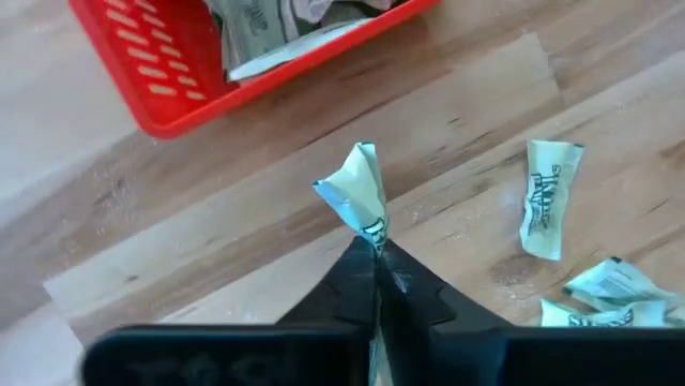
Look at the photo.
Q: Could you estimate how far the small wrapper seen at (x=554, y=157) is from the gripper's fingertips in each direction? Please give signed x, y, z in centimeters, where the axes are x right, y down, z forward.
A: (9.8, -3.9, 6.8)
